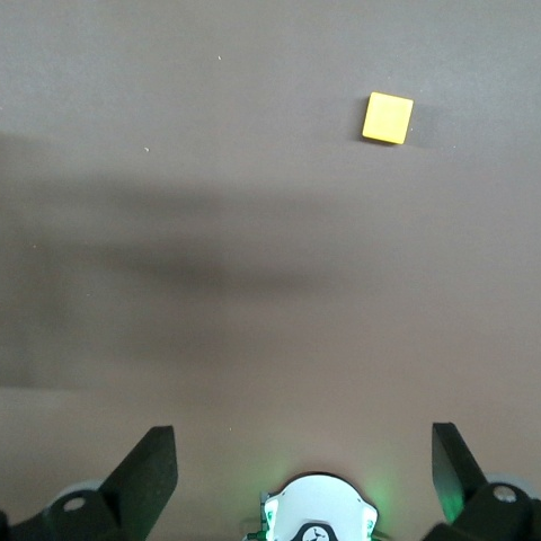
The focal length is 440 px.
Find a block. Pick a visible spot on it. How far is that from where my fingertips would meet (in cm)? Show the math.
Where the fingertips would meet: pixel (304, 431), depth ≈ 16.4 cm
Block: pixel (389, 112), depth ≈ 50.6 cm
Ahead = object depth - fingertip depth = 50.6 - 16.4 = 34.2 cm
Right of the fingertips ≈ 7.6 cm
Down from the fingertips ≈ -24.6 cm
Total distance = √(ahead² + right² + down²) = √(34.2² + 7.6² + (-24.6)²) = 42.8 cm
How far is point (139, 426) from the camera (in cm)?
71.6
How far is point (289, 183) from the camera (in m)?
0.58
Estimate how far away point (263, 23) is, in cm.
52.7
